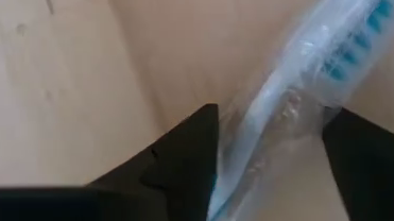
Where's the wrapped toothbrush located at (x=326, y=85) relative to the claw, left or right? right
From the gripper's perspective, how far above or below its aim is the wrapped toothbrush located at (x=326, y=85)? Give it in centimetres. 2.0 cm up
What is the depth value of the wrapped toothbrush located at (x=326, y=85)? Give it in centimetres. 8.8 cm
